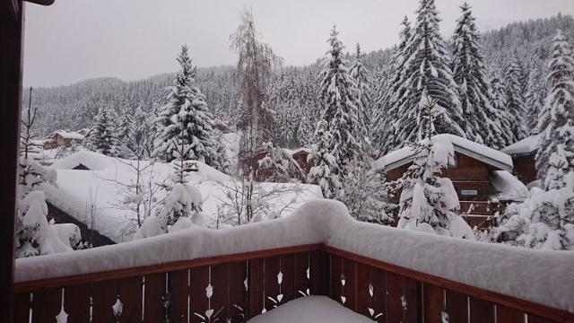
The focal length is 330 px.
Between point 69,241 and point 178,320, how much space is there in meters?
5.13

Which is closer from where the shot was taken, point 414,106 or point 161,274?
point 161,274

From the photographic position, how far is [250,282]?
306cm

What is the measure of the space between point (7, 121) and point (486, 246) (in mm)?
2878

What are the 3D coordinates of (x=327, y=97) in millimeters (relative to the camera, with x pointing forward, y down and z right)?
(19906, -3850, 2450)

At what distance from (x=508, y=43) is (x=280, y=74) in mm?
30943

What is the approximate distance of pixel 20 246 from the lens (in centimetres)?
512

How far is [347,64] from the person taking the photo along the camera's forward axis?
2080 centimetres

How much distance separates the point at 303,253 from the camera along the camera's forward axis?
3.44 metres

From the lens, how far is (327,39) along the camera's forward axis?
784 inches

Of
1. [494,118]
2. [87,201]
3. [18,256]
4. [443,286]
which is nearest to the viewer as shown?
[443,286]

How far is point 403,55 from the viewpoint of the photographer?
78.1 ft

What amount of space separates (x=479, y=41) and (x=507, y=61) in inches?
260

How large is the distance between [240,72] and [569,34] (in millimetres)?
19612

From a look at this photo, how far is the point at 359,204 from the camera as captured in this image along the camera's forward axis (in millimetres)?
15805

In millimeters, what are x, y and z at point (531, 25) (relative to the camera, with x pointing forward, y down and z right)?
(32469, -13306, 23933)

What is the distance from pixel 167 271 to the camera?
2.60m

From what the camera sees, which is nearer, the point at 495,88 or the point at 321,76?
the point at 321,76

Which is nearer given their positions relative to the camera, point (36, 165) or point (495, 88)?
point (36, 165)

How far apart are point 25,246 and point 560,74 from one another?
2425cm

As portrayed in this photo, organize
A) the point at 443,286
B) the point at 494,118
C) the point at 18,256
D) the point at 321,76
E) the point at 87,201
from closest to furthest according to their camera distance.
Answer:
1. the point at 443,286
2. the point at 18,256
3. the point at 87,201
4. the point at 321,76
5. the point at 494,118

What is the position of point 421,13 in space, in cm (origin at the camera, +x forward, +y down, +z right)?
(2286, -1023, 924)

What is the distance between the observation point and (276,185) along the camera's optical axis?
33.5 feet
